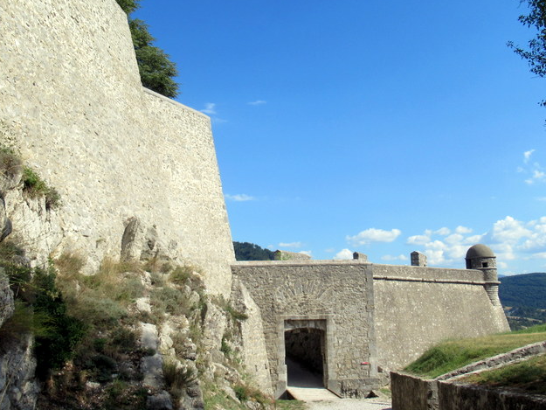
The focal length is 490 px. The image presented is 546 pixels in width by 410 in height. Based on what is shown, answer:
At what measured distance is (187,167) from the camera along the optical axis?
17441 millimetres

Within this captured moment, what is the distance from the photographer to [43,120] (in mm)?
10050

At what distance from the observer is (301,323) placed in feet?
63.6

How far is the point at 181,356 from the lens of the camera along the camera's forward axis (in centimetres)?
959

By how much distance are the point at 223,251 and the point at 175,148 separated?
427 cm

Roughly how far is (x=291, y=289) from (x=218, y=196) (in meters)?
4.68

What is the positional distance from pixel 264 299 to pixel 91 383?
1249 centimetres

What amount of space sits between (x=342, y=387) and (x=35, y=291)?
1473 centimetres

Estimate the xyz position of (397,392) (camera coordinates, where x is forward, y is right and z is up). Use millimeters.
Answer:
(12533, 3169, -4748)

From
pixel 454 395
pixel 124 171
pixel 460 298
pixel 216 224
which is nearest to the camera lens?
pixel 454 395

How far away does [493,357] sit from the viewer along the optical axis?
927 centimetres

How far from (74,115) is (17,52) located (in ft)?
6.45

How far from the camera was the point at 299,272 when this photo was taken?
19.7 m

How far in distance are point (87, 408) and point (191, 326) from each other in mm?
4933

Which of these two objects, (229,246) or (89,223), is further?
(229,246)

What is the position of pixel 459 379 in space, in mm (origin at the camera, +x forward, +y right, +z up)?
(8599, 3235, -3040)

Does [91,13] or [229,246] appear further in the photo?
[229,246]

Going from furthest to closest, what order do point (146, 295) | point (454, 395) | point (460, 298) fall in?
1. point (460, 298)
2. point (146, 295)
3. point (454, 395)

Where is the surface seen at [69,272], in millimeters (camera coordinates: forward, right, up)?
(8969, -3736, -1235)

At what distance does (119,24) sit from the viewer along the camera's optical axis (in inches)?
603

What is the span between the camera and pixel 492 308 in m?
26.5

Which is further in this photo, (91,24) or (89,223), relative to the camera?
(91,24)

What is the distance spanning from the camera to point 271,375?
727 inches
